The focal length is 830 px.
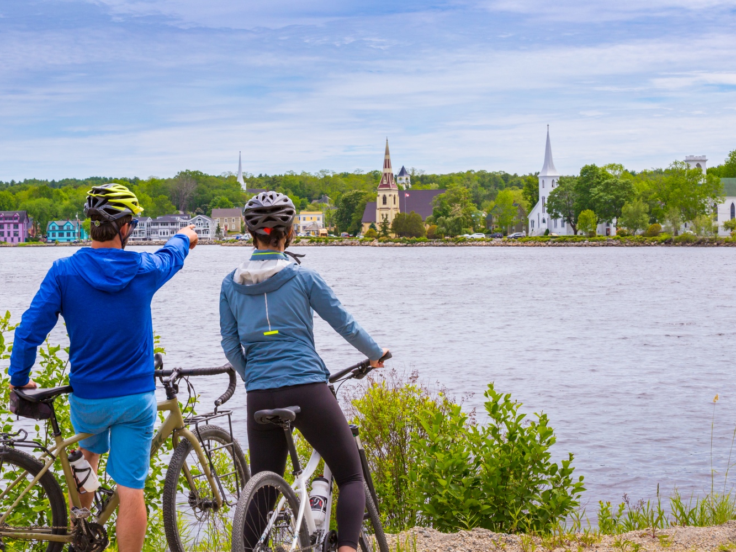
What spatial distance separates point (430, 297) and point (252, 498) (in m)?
43.4

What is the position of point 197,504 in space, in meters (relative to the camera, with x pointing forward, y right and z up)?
(4.67, -0.96, -1.29)

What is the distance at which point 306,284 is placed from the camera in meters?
3.78

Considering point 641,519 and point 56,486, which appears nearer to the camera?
point 56,486

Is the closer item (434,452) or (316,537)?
(316,537)

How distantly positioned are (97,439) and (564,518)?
141 inches

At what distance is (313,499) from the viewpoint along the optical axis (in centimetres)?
389

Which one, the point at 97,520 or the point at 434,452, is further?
the point at 434,452

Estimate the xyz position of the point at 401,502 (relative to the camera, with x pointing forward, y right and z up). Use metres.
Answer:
(6.81, 0.27, -1.87)

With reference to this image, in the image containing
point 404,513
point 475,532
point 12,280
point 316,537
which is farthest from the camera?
point 12,280

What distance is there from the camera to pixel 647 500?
9.94m

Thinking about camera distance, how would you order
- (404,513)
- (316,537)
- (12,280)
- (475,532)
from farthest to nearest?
1. (12,280)
2. (404,513)
3. (475,532)
4. (316,537)

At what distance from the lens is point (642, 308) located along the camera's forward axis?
39.9 m

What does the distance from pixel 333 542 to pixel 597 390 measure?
1533 centimetres

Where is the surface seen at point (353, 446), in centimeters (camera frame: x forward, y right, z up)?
(388, -7, -80)

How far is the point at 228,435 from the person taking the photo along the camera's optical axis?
15.5ft

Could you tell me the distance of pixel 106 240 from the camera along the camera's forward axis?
396 centimetres

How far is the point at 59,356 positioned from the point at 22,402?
18.9m

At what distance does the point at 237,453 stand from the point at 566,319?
31905 mm

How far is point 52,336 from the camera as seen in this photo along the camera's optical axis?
2563 centimetres

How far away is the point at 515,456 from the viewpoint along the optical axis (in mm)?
6026

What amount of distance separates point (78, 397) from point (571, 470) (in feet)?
12.1

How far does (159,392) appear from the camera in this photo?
1185 centimetres
